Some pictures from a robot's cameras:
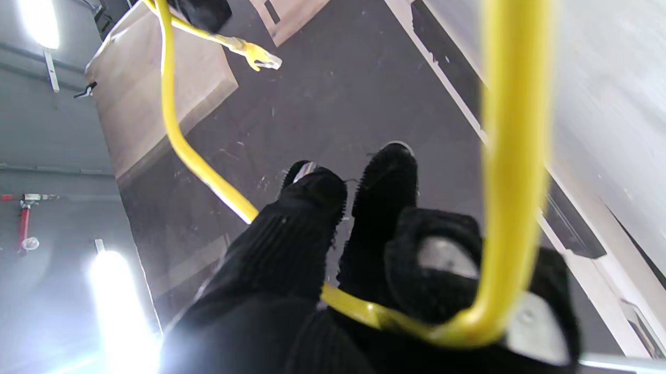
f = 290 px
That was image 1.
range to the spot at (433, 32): 60.4 cm
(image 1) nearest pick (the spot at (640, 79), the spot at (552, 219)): the spot at (640, 79)
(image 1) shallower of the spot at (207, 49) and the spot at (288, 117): the spot at (288, 117)
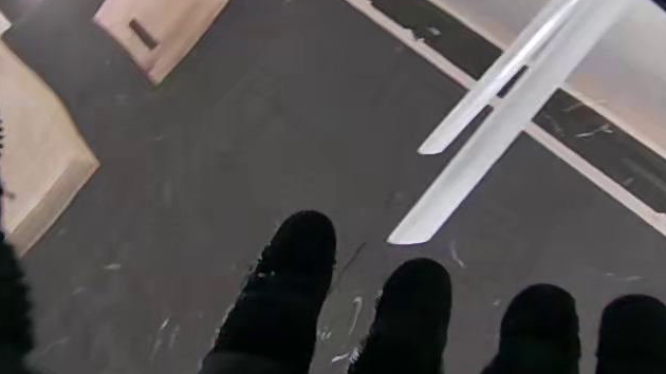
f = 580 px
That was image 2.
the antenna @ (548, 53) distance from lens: 23.1 cm
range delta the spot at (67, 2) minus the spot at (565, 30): 79.8 cm
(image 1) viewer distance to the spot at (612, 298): 47.1 cm
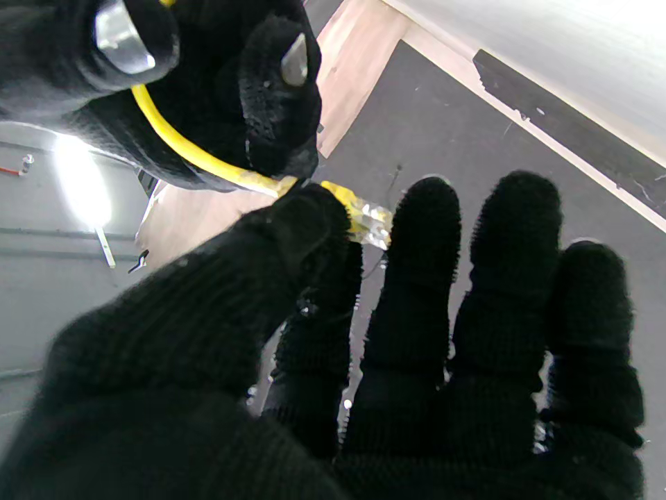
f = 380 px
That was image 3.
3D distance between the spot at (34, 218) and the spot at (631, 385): 330.9 cm
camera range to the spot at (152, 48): 9.2 cm
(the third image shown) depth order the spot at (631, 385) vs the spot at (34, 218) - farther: the spot at (34, 218)
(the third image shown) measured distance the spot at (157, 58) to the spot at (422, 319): 9.4 cm
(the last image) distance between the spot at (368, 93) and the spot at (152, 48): 75.1 cm
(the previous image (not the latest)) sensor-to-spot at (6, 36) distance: 107.9 cm
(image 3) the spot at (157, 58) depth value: 9.4 cm
